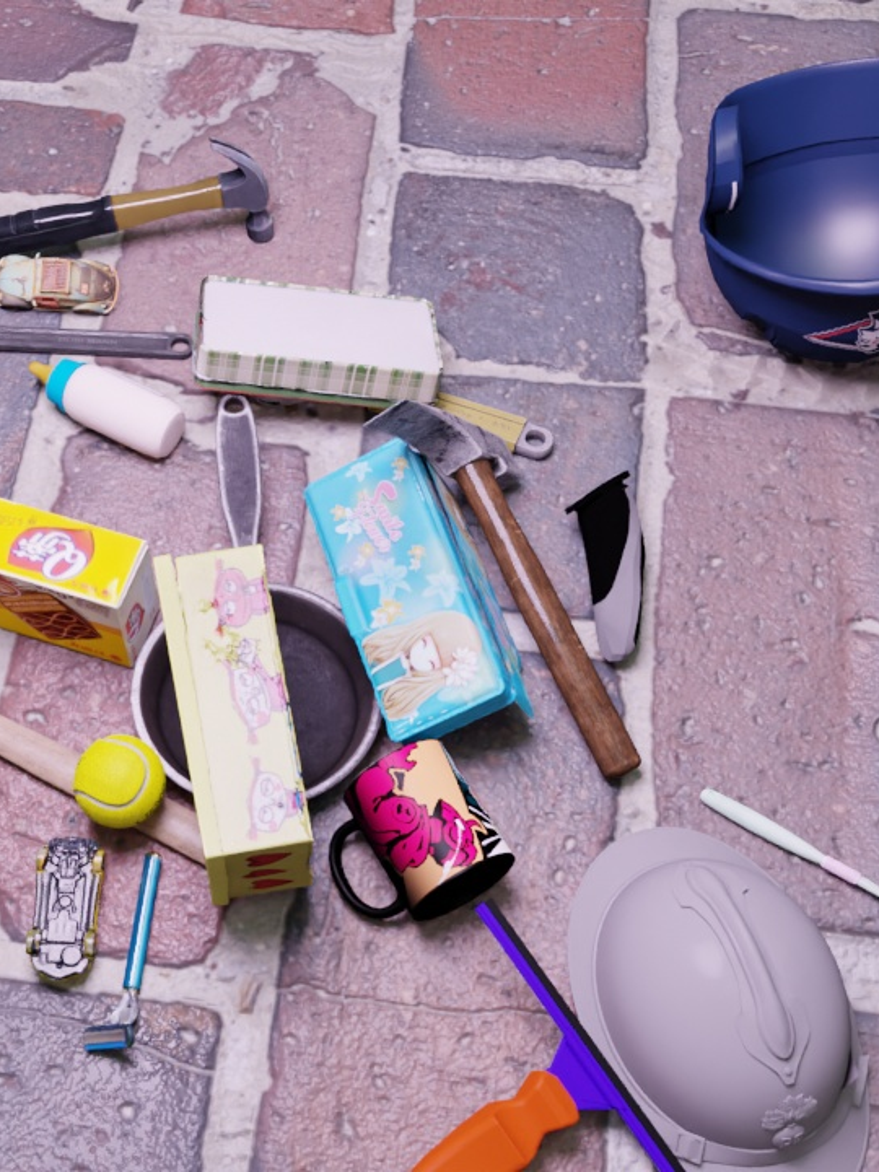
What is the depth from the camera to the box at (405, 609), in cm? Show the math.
Edges: (362, 454), (465, 725)
Real size parallel to the image plane ≈ 22.1 cm
Size in pixels = √((465 - 362)² + (725 - 454)²) = 290 px
Focal length ≈ 1490 px
Distance = focal length · real size / size in pixels = 1490 · 22.1 / 290 = 113.5 cm
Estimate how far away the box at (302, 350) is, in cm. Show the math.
Edges: (194, 331), (442, 360)
Real size parallel to the image plane ≈ 20.8 cm
Size in pixels = √((442 - 194)² + (360 - 331)²) = 250 px
Distance = focal length · real size / size in pixels = 1490 · 20.8 / 250 = 124.0 cm
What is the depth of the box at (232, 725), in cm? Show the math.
Edges: (207, 552), (266, 893)
Real size parallel to the image plane ≈ 23.8 cm
Size in pixels = √((266 - 207)² + (893 - 552)²) = 346 px
Distance = focal length · real size / size in pixels = 1490 · 23.8 / 346 = 102.5 cm
